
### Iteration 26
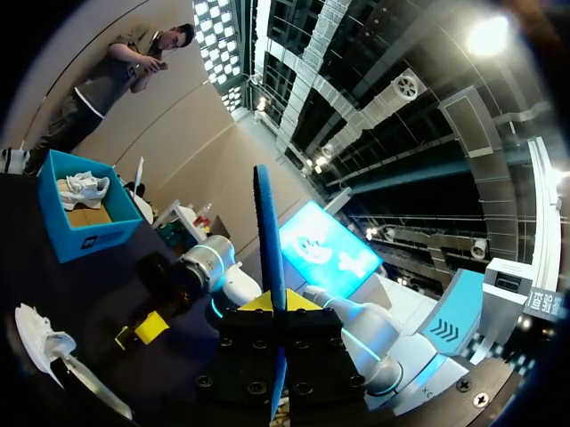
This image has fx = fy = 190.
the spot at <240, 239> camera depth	2.2 metres
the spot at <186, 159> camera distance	2.3 metres
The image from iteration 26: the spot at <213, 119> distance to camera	2.2 metres

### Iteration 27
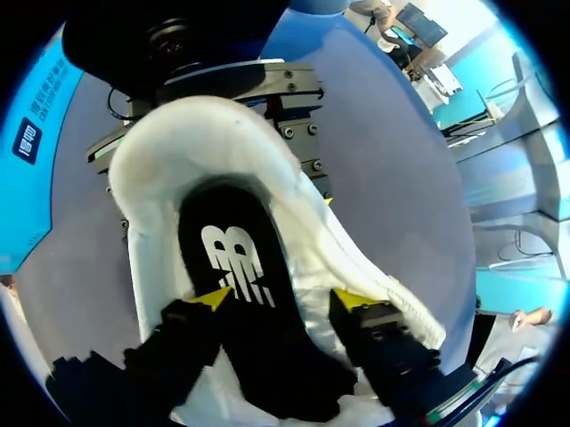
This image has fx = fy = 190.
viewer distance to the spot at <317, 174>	0.1 metres
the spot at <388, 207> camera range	0.2 metres
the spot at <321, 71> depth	0.2 metres
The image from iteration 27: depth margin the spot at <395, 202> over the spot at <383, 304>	0.1 metres
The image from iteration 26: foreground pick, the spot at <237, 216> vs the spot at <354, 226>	The spot at <237, 216>
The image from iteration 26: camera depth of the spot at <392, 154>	4.4 metres
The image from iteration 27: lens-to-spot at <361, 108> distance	0.2 metres
